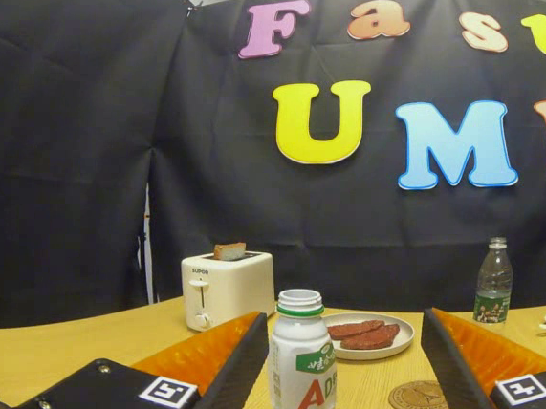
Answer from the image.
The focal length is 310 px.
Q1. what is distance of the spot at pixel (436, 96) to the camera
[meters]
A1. About 0.796 m from the camera.

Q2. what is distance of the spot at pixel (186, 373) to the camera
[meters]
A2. About 0.095 m from the camera.

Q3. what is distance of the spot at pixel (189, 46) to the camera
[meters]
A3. About 1.119 m from the camera.

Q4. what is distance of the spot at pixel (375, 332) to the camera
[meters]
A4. About 0.524 m from the camera.

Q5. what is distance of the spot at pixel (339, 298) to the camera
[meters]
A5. About 0.847 m from the camera.

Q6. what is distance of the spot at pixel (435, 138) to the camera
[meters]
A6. About 0.786 m from the camera.

